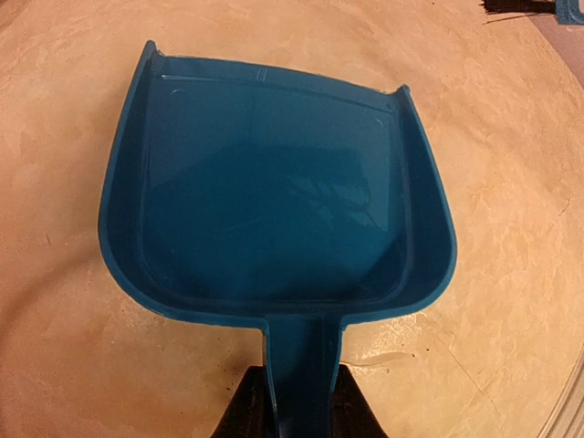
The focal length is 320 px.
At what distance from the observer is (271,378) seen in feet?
0.244

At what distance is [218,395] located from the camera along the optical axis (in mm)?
120

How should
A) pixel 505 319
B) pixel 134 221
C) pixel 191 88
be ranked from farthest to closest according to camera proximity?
1. pixel 505 319
2. pixel 191 88
3. pixel 134 221

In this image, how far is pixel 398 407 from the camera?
5.33 inches

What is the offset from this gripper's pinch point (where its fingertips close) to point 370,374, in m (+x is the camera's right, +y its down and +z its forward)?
(0.035, 0.022, 0.043)

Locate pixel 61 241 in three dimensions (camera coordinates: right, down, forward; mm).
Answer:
(-104, 10, 119)

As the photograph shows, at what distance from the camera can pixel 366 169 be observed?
0.127 m

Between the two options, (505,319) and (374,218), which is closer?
(374,218)

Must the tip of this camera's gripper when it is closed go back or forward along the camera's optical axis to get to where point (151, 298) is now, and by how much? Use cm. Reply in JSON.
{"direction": "back", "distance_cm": 2.0}

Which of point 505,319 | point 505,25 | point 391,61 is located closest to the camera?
point 505,319

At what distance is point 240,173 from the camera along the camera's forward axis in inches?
4.57

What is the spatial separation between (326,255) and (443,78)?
0.173m

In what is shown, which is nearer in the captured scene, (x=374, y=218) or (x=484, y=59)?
(x=374, y=218)

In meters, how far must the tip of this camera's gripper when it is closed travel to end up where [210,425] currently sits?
0.057

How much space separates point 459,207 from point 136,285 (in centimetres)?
17.0

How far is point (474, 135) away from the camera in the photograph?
192 millimetres

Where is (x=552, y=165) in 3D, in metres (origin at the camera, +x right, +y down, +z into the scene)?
(0.224, -0.047, 0.213)

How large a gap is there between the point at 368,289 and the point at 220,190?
2.50 inches

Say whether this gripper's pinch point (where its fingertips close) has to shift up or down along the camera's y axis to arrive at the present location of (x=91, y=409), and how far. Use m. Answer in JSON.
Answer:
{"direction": "down", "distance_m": 0.032}

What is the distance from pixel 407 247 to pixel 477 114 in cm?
14.9

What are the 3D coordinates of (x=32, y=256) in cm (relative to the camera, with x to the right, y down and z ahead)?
(-12.0, 1.7, 11.4)

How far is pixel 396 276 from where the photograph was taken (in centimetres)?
11.4

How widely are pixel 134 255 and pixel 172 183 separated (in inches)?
1.18

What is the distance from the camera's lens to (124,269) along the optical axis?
75mm

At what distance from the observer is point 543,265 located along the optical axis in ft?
0.595

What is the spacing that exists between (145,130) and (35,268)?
0.274 ft
